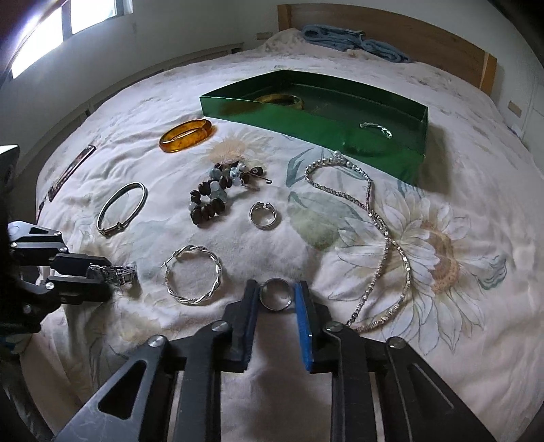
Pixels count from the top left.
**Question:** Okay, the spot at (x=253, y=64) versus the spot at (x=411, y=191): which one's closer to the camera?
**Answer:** the spot at (x=411, y=191)

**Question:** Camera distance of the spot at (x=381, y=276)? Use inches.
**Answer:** 4.4 inches

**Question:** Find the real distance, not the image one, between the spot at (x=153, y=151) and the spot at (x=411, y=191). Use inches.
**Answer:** 11.7 inches

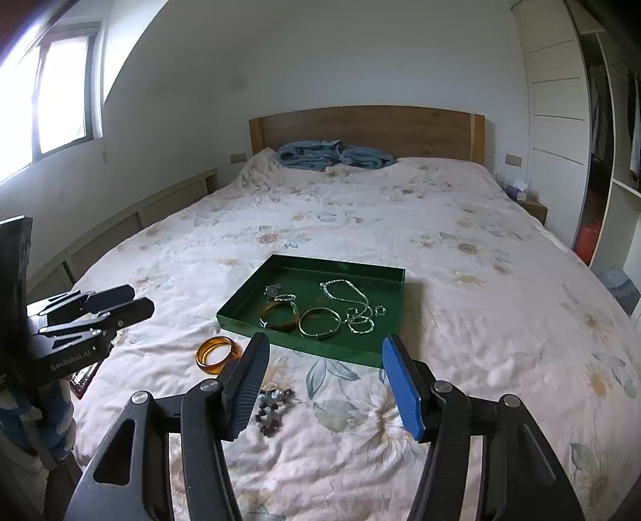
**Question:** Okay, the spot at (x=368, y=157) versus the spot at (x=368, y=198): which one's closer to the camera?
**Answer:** the spot at (x=368, y=198)

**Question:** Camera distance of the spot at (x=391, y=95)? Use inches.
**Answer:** 56.9 inches

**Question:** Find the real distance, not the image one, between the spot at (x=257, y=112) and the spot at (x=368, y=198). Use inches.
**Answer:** 57.1 inches

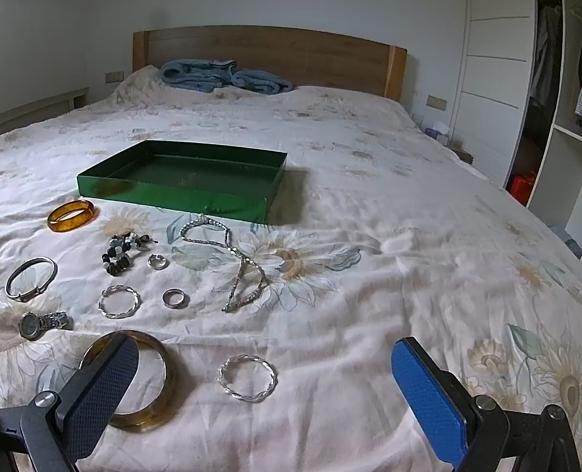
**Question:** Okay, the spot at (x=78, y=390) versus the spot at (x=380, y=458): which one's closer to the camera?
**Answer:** the spot at (x=78, y=390)

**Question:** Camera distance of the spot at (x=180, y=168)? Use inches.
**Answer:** 19.9 inches

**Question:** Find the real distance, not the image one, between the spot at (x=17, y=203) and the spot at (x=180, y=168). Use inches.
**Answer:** 12.3 inches

